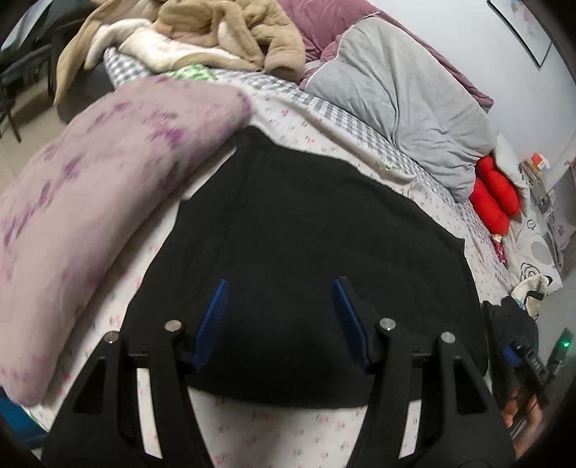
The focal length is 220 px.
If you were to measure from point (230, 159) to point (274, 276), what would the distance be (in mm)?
156

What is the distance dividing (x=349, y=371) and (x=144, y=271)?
0.262m

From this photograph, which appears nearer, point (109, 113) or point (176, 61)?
point (109, 113)

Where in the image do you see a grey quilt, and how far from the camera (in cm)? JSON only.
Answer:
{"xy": [413, 107], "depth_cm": 56.1}

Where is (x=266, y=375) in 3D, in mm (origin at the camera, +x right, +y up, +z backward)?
(-12, -148, -184)

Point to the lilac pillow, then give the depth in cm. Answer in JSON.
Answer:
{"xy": [107, 201], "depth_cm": 15.9}

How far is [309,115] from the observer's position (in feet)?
1.320

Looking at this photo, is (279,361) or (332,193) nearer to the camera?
(279,361)

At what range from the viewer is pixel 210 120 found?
0.271m

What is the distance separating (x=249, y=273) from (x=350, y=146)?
12.92 inches

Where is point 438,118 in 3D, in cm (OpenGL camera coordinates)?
(59.4, 40.2, -59.2)

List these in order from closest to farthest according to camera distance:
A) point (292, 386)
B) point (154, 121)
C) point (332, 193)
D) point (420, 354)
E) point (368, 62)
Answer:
point (420, 354) → point (292, 386) → point (154, 121) → point (332, 193) → point (368, 62)

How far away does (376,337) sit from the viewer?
7.2cm

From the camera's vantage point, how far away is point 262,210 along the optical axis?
27.8 centimetres

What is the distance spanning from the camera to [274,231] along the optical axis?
272 mm

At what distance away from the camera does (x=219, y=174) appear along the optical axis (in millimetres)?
252

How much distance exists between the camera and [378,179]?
42.2 centimetres

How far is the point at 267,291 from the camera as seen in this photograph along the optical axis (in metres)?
0.232

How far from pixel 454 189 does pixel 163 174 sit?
35.59 inches

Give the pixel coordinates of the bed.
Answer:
(288,424)

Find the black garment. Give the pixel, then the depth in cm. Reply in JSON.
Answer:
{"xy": [306, 252], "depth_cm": 27.9}
